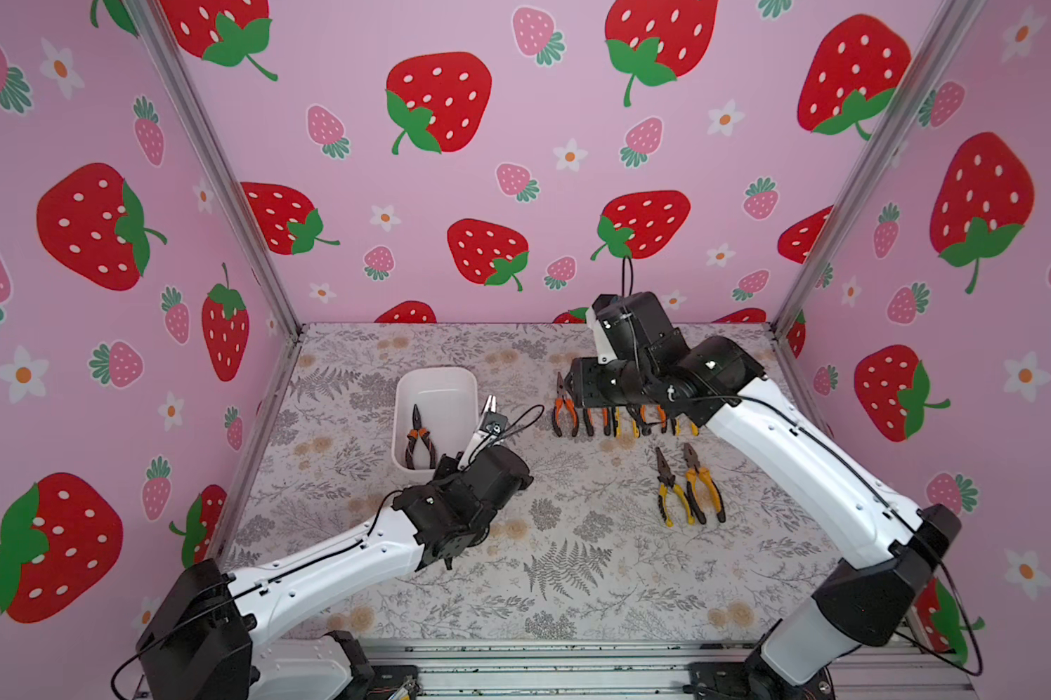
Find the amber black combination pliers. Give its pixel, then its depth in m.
(695, 472), 0.973 m
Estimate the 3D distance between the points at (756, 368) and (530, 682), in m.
0.58
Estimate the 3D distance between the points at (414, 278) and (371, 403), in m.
0.30
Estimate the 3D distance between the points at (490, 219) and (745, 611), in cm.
85.1
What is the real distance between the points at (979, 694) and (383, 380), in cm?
113.4
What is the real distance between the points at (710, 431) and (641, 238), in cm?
68.2
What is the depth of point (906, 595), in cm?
40.3
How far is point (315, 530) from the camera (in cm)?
91.6
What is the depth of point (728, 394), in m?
0.48
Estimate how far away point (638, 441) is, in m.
1.04
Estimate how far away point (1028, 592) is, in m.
0.67
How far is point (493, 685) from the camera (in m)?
0.77
